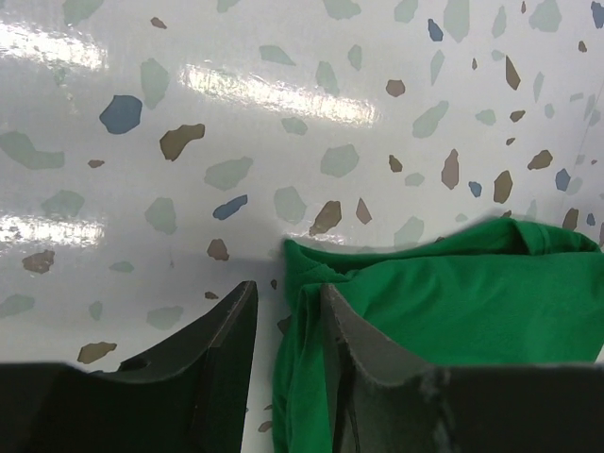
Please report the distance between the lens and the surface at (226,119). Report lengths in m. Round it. 0.15 m
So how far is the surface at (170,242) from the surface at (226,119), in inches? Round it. 2 in
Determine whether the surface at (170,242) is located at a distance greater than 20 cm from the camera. no
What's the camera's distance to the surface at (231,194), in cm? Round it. 16 cm
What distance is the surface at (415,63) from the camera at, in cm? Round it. 17 cm
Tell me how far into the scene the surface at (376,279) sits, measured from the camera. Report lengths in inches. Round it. 7 in
